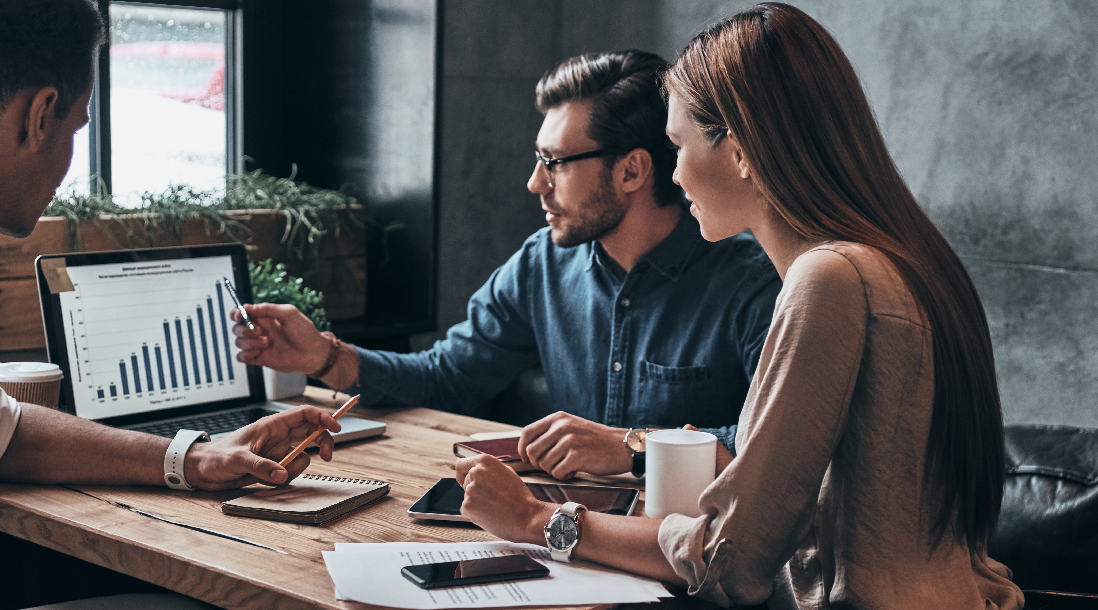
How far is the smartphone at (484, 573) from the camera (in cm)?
112.3
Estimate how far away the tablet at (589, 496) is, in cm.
139.4
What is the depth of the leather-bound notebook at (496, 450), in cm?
163.9
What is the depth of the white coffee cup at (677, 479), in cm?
131.4
